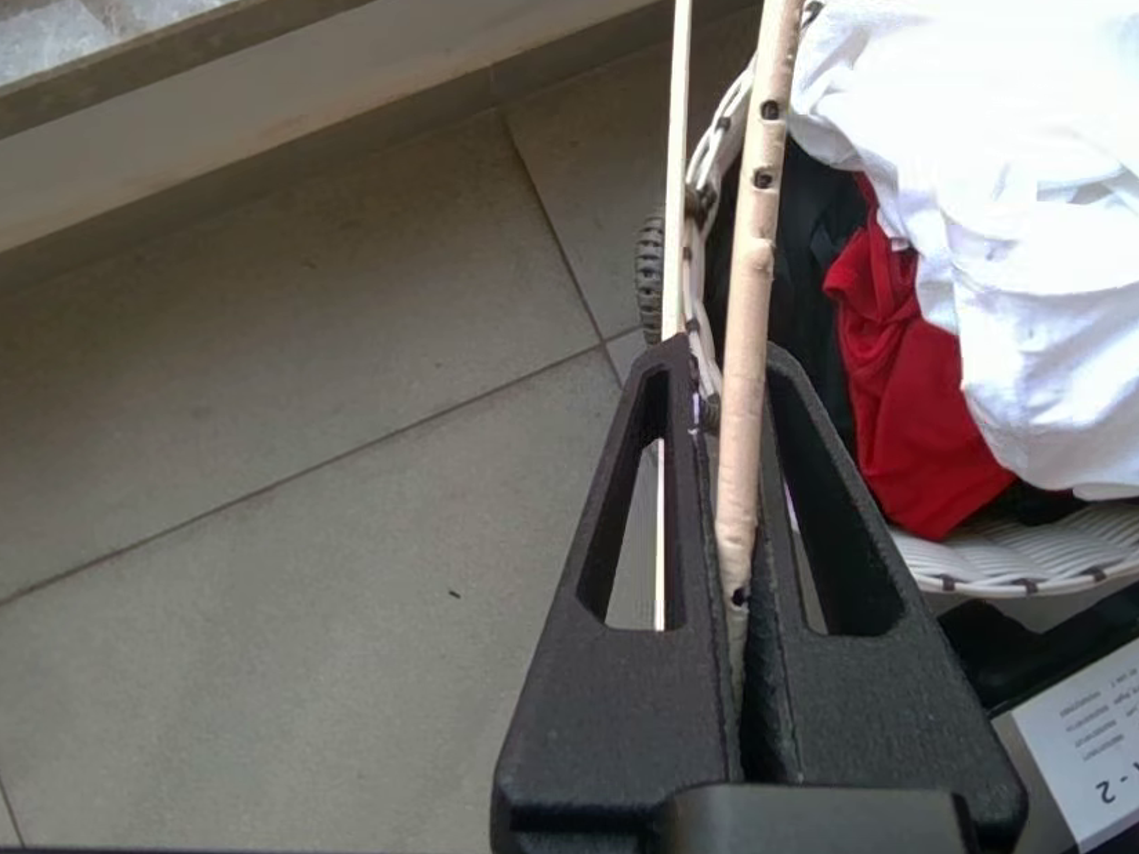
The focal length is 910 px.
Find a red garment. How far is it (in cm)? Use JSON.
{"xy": [935, 475], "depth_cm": 49.4}
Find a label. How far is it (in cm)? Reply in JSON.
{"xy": [1106, 726], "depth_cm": 54.1}
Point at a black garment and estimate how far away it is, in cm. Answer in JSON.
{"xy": [824, 209], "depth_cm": 49.6}
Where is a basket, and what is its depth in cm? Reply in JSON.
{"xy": [996, 560], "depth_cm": 49.5}
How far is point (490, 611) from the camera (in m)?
0.760
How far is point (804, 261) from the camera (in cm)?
49.3
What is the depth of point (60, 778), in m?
0.721
